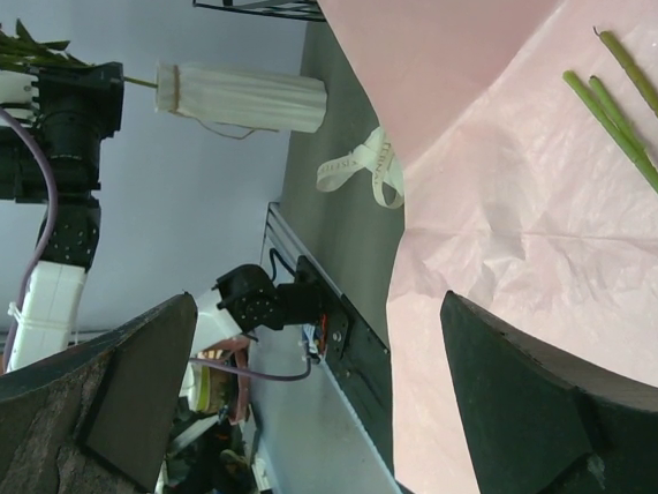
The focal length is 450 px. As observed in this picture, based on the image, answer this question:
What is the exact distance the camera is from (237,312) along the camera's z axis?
0.603 m

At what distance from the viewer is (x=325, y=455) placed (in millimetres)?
679

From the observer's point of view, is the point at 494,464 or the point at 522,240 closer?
the point at 494,464

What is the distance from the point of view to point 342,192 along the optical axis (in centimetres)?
63.0

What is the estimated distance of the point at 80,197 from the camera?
46.8 cm

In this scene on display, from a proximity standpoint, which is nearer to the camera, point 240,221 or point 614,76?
point 614,76

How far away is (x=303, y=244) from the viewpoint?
0.767 metres

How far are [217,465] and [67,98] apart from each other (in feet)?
10.552

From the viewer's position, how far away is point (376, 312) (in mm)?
553

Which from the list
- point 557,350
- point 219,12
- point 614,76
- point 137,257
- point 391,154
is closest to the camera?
point 557,350

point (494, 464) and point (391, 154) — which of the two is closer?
point (494, 464)

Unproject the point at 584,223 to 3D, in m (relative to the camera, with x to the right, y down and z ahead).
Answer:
(0.172, -0.016, 0.301)

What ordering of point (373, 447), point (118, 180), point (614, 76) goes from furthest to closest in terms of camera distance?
point (118, 180), point (373, 447), point (614, 76)

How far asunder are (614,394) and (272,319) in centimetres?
57.1

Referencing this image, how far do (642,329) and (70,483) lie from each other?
0.302 metres

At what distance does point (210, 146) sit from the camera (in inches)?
32.49

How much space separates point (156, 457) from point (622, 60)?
12.80 inches

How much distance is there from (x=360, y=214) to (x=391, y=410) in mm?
241

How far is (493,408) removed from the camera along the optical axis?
0.342ft

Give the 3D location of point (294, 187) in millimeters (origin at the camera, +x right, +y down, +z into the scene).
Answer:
(-62, -106, 805)

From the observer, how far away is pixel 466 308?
0.415 feet

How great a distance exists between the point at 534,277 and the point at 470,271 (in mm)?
57

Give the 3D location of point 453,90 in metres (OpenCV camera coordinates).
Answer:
(0.102, -0.128, 0.366)
